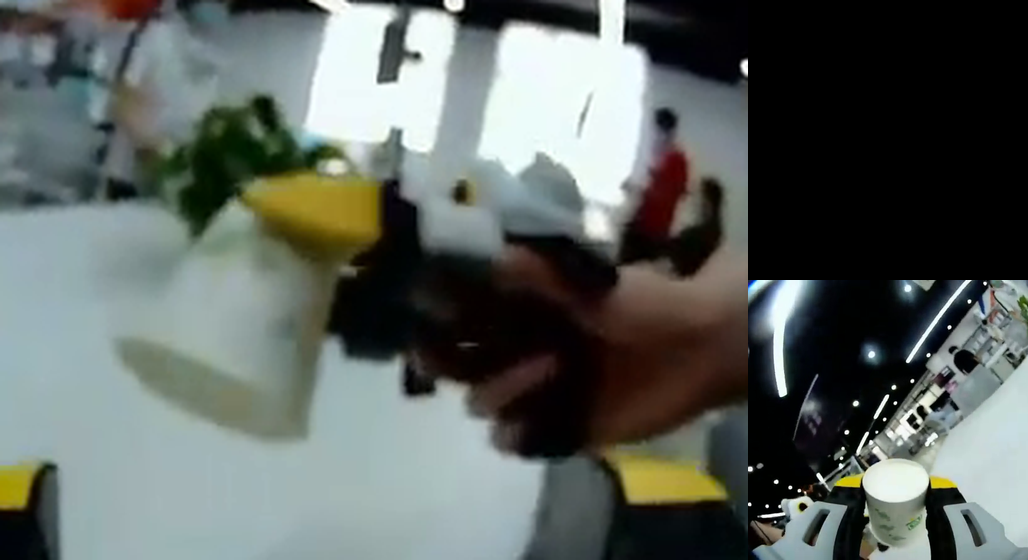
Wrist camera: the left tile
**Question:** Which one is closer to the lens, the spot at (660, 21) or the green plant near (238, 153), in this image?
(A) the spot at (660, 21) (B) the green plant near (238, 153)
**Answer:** (B)

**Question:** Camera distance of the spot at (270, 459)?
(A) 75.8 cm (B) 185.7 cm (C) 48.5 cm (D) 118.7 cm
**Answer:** (C)

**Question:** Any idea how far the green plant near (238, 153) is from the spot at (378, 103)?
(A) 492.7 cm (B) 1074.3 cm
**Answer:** (A)

